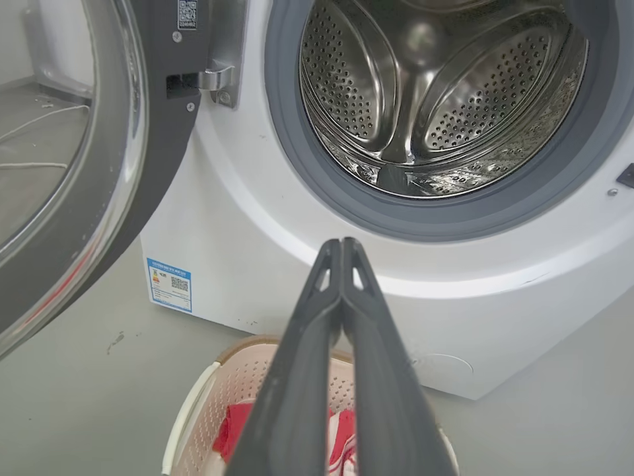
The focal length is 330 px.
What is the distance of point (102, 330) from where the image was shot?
0.56 meters

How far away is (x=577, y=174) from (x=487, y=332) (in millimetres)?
252

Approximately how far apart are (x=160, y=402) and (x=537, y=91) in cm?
86.7

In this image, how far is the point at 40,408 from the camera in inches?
18.64

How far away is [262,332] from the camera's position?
56.6cm

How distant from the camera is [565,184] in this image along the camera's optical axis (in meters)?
0.31

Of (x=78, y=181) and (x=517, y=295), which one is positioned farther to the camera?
(x=517, y=295)

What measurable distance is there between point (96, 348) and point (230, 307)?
217 mm

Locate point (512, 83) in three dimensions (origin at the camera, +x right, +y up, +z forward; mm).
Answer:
(386, 306, 597)

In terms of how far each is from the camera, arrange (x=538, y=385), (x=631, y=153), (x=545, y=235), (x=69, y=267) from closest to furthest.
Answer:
(x=69, y=267)
(x=631, y=153)
(x=545, y=235)
(x=538, y=385)

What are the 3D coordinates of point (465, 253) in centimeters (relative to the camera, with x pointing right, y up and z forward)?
(18.6, -2.0, 39.6)

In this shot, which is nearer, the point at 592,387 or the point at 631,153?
the point at 631,153

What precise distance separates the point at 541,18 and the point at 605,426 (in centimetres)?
81.9

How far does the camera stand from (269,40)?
295 millimetres

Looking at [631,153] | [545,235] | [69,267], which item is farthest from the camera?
[545,235]

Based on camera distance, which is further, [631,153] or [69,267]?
[631,153]

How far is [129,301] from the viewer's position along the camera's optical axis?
60.5cm

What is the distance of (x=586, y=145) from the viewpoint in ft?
0.93

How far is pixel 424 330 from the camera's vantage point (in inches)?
18.72

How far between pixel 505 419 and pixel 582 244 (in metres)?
0.42

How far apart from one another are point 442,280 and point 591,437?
53.3 cm

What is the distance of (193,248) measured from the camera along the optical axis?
0.47 m

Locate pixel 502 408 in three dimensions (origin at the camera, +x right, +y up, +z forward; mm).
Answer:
(362, -335, 604)
